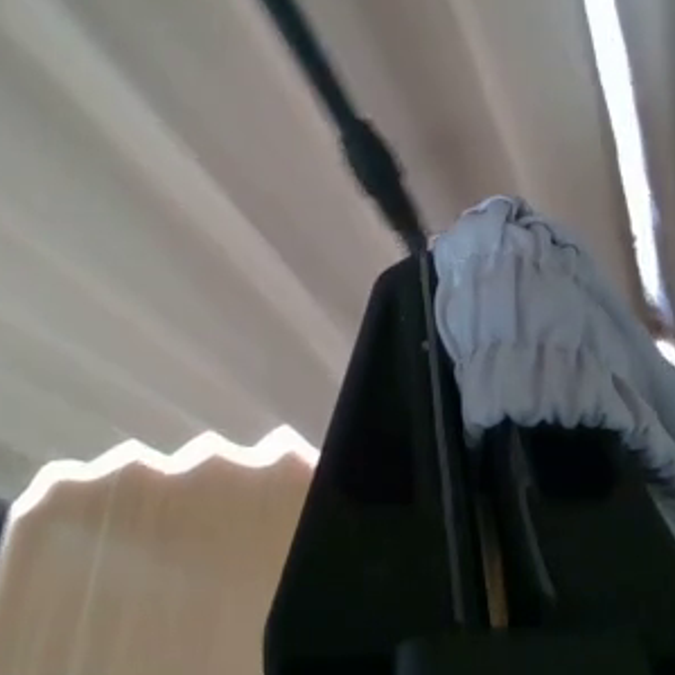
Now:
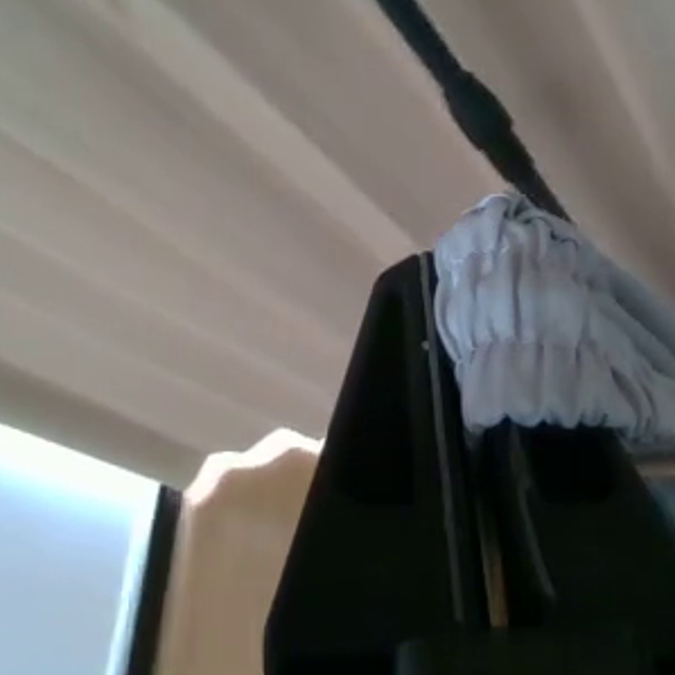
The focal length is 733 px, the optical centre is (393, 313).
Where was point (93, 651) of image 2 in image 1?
out of view
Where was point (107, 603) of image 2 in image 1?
out of view
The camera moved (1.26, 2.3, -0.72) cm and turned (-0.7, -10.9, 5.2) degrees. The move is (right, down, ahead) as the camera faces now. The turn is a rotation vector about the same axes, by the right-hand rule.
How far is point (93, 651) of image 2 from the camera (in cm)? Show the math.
Same point in image 1: out of view, so can't triangulate
Depth by eye ≈ 152.6 cm
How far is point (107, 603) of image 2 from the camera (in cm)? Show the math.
Same point in image 1: out of view, so can't triangulate
Depth by eye ≈ 157.2 cm
